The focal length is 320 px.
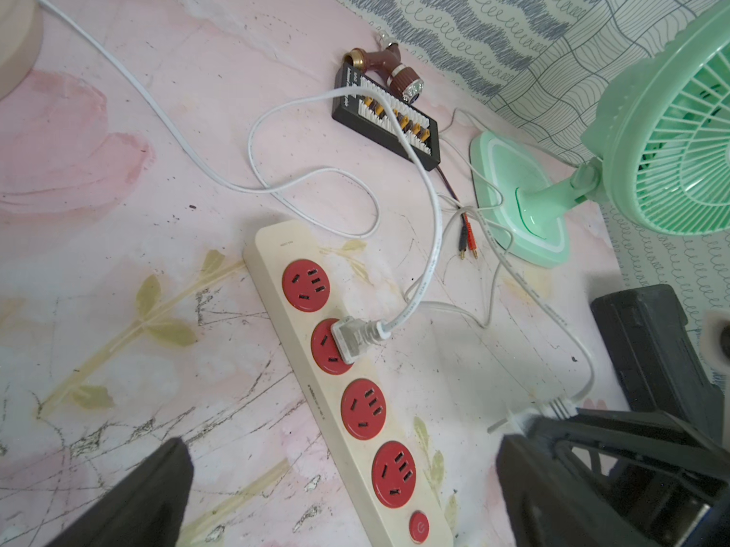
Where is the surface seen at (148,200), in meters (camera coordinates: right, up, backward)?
(-0.151, 0.048, -0.216)

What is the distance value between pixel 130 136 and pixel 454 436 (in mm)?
351

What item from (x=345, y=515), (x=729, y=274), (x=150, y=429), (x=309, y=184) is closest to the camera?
(x=150, y=429)

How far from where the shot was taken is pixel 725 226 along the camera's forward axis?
0.37m

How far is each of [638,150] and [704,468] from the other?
260 mm

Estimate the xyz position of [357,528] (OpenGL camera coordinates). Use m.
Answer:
(-0.006, -0.167, -0.228)

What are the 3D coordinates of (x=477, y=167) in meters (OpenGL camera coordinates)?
(0.157, 0.140, -0.466)

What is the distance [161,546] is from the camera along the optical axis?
0.08m

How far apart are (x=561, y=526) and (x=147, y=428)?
0.652 ft

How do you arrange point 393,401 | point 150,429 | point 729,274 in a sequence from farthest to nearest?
1. point 729,274
2. point 393,401
3. point 150,429

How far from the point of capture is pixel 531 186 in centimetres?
51.8

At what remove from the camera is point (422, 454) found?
0.28 m

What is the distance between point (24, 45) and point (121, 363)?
0.20m

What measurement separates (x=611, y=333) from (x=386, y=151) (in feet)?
1.43

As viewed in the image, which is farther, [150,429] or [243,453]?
[243,453]

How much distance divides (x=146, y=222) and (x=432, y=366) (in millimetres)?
263

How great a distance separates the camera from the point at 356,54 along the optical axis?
1.214ft

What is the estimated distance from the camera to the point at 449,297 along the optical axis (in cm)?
36.2

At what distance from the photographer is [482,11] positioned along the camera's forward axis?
47.8 cm

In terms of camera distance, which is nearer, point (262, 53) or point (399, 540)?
point (399, 540)

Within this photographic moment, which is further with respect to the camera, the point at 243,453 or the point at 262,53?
the point at 262,53

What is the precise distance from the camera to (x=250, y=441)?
20.6 cm

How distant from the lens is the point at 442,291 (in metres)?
0.36
